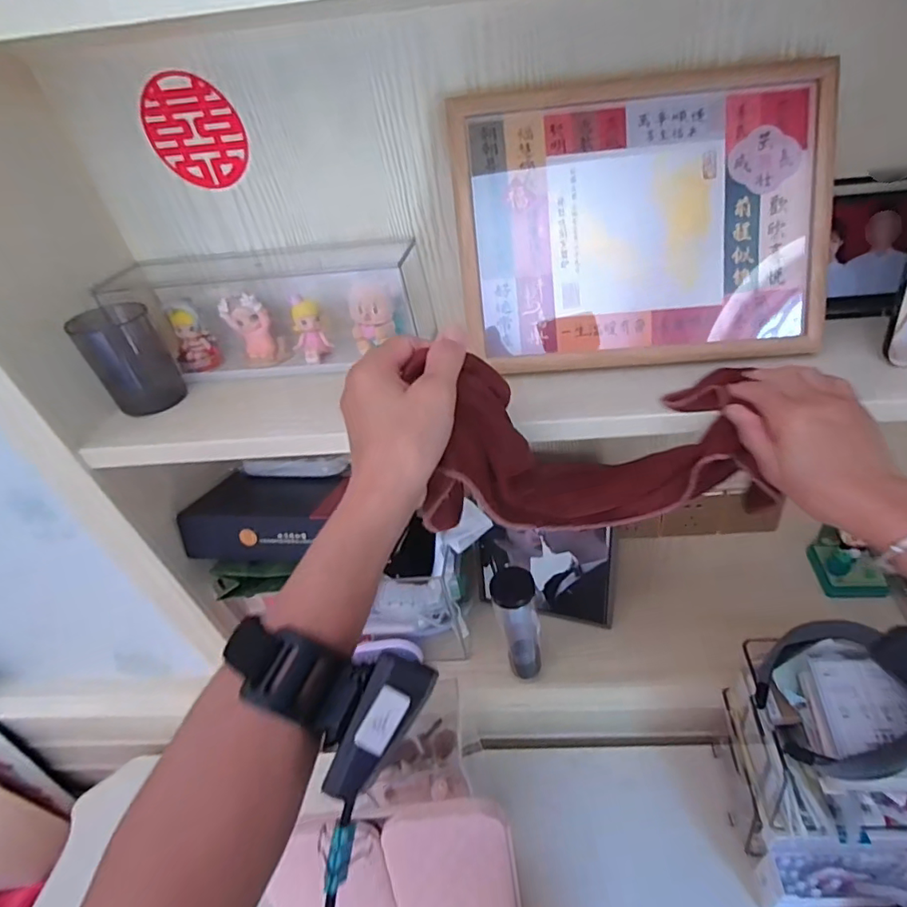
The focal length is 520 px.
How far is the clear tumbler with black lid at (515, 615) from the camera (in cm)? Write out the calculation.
Opposite edges: (510, 565), (523, 680)
True size ≈ 14.1 cm
Apparent size = √((523 - 510)² + (680 - 565)²) = 116 px
Distance = focal length × true size / apparent size = 520 × 14.1 / 116 = 63.2 cm
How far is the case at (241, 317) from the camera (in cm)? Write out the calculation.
Opposite edges: (93, 302), (421, 273)
True size ≈ 34.4 cm
Apparent size = √((421 - 93)² + (302 - 273)²) = 329 px
Distance = focal length × true size / apparent size = 520 × 34.4 / 329 = 54.4 cm
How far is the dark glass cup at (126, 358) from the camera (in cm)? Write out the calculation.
Opposite edges: (97, 306), (156, 413)
True size ≈ 11.8 cm
Apparent size = √((156 - 97)² + (413 - 306)²) = 122 px
Distance = focal length × true size / apparent size = 520 × 11.8 / 122 = 50.3 cm
